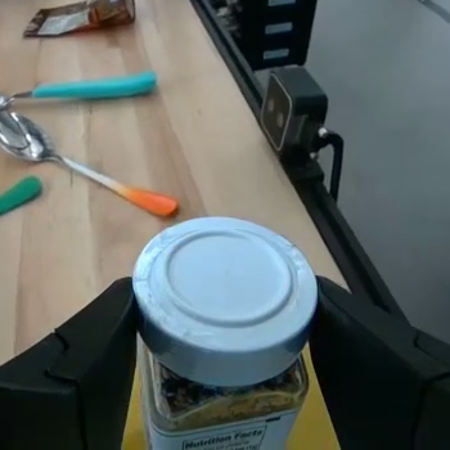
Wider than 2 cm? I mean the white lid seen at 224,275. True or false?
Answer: true
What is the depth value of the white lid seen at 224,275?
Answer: 0.097 m
